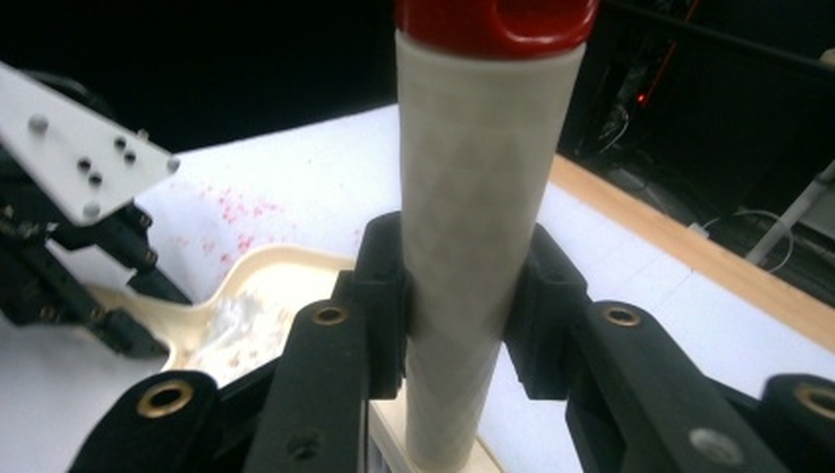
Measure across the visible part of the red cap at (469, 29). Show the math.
Actual span ≈ 2.5 cm
Endpoints: (398, 29), (589, 29)
Span in the image = 589 − 398 = 191 px
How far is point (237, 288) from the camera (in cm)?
29.5
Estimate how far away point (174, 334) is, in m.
0.27
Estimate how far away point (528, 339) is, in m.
0.08
